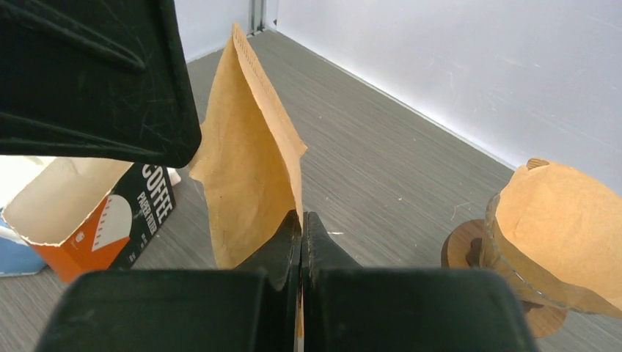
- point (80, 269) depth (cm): 26.8
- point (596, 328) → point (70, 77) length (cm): 57.0
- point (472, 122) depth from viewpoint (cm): 58.9
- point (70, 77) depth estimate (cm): 6.4
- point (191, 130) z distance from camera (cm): 9.6
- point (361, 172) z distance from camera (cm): 50.0
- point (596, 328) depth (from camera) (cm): 39.7
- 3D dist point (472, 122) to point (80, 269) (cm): 62.3
